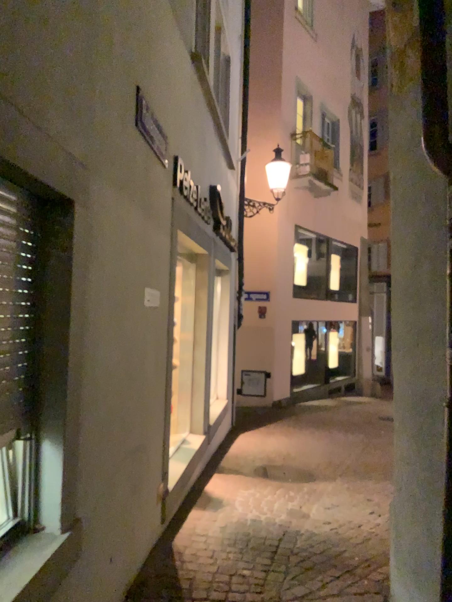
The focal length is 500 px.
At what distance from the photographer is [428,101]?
1.94m

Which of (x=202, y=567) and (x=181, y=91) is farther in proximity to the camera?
(x=181, y=91)

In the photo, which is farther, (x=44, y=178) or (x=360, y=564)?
(x=360, y=564)

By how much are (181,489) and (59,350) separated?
2712 millimetres

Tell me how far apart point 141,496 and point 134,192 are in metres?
1.68

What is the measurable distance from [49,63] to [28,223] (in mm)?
493

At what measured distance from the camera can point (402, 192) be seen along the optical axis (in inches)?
95.6

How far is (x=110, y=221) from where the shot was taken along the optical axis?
2.25m

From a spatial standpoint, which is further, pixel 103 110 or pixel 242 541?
pixel 242 541

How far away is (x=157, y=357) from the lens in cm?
324

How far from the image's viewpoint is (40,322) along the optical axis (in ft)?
5.54

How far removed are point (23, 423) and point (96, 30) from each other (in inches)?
57.3

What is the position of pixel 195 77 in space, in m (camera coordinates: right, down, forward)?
(-0.25, -1.84, 4.28)

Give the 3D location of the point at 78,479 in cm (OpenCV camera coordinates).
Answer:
(-55, 69, 187)

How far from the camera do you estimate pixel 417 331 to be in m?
2.32

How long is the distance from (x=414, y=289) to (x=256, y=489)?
2881 mm

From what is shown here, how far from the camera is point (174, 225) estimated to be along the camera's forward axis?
3811 millimetres

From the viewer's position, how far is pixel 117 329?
2.40 metres

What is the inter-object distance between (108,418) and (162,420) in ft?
3.90

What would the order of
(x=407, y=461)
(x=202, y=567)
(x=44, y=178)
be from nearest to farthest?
(x=44, y=178) → (x=407, y=461) → (x=202, y=567)

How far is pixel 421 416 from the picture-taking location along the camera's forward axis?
2.29 meters

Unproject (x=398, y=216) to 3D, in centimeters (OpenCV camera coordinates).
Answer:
(83, -38, 243)

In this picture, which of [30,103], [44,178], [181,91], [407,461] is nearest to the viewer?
[30,103]
